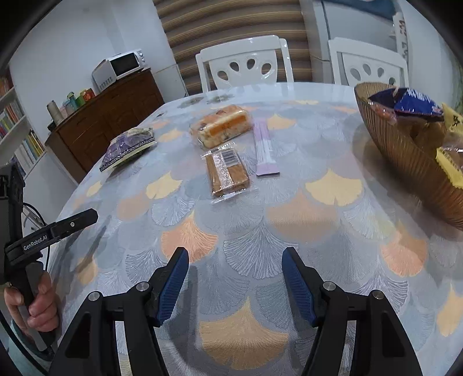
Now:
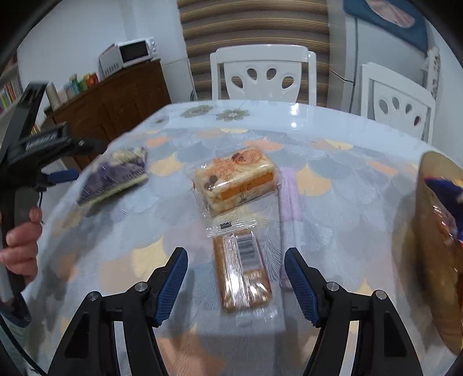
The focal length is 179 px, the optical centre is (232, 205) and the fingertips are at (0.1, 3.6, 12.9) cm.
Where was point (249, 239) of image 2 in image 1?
[231, 151]
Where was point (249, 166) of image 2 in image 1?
[228, 114]
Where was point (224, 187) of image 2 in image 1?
[211, 127]
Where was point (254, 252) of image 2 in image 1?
[234, 156]
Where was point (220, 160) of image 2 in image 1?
[208, 116]
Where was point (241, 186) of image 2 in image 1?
[222, 125]
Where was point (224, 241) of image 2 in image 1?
[214, 159]
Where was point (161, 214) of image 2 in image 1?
[168, 160]
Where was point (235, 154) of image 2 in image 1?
[218, 111]
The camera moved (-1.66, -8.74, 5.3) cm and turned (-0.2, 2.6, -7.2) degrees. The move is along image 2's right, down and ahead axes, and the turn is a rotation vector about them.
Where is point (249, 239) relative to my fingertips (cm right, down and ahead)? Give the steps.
Match in image 1: (231, 151)
Lens distortion: small
With the camera's turn undone = (231, 151) rotated by (0.2, -2.6, 7.2) degrees = (230, 150)
Parallax in y = 150 - 239 = -89 px
Pixels from centre = 150 - 205 = -55 px
Depth = (focal length · move down - pixels from centre · move ahead) / parallax = (179 · (-8.74) - (-55) · 5.3) / (-89) = (-1564.46 - (-291.5)) / (-89) = -1272.96 / (-89) = 14.3 cm
Right of the camera = (x - centre x) · depth / focal length = (249 - 232) · 14.3 / 179 = 1.4 cm
Down from the camera = (y - centre y) · depth / focal length = (239 - 205) · 14.3 / 179 = 2.7 cm
Offset = (right, down, depth) - fingertips = (1.4, 2.7, 14.3) - (0.1, 3.6, 12.9) = (1.3, -0.9, 1.4) cm
Between the fingers? no
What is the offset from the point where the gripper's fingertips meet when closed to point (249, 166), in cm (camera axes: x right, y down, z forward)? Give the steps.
Match in image 1: (228, 114)
Lens distortion: too large to triangulate
Depth ≈ 16.6 cm
Right of the camera = (x - centre x) · depth / focal length = (249 - 232) · 16.6 / 179 = 1.6 cm
Down from the camera = (y - centre y) · depth / focal length = (166 - 205) · 16.6 / 179 = -3.6 cm
Offset = (right, down, depth) - fingertips = (1.6, -3.6, 16.6) - (0.1, 3.6, 12.9) = (1.5, -7.2, 3.7) cm
Between the fingers? no
